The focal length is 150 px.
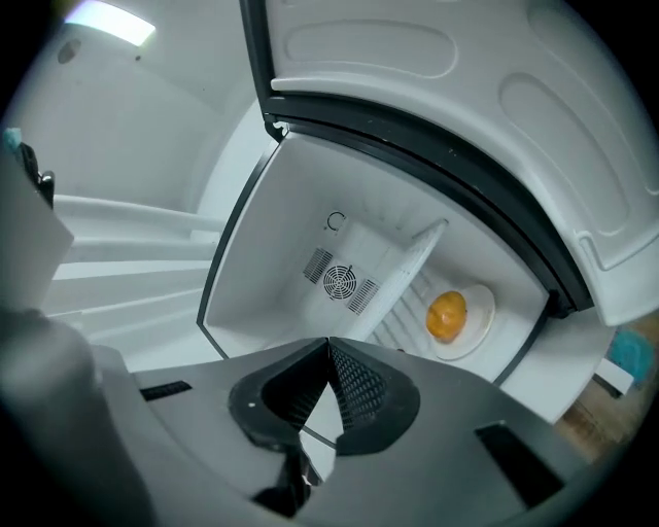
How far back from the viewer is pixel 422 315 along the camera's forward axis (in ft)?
1.070

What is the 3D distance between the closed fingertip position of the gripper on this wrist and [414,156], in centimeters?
17.9

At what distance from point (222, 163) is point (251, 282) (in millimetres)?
1253

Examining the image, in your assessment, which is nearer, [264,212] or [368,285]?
[264,212]

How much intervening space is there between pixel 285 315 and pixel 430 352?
35.9 cm

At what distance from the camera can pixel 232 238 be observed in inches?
8.26

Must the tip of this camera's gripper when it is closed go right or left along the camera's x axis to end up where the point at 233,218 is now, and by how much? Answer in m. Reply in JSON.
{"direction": "left", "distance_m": 0.137}

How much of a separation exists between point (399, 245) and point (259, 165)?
31.8 centimetres

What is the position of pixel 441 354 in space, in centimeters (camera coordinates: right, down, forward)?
(20.5, 16.8, 22.2)

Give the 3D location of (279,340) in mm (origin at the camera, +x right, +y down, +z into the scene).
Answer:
(-108, 171, 313)

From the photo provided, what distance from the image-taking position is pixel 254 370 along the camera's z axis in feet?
0.197

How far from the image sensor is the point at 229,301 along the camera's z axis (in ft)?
0.847

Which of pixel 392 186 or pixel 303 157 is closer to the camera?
pixel 392 186

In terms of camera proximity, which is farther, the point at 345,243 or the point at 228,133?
the point at 228,133

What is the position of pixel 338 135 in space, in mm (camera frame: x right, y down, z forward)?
(11, -147, 149)

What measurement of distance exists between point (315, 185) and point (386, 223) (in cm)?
17.7

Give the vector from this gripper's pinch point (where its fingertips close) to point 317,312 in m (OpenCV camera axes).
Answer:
(-0.023, 0.079, 0.294)

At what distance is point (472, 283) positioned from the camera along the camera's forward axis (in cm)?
22.9

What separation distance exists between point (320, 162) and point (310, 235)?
201 mm

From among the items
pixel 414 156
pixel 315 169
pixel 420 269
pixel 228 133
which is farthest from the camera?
pixel 228 133

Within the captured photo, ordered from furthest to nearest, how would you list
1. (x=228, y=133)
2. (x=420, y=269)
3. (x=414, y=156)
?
1. (x=228, y=133)
2. (x=420, y=269)
3. (x=414, y=156)

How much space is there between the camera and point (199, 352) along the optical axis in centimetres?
62.5

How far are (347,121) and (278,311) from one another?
16.46 inches

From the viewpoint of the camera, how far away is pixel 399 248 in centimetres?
34.0

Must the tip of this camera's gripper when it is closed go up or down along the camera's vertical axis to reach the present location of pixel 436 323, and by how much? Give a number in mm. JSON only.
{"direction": "down", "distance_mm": 55}

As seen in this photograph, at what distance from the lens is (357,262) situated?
1.206ft

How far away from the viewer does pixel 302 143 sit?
0.604ft
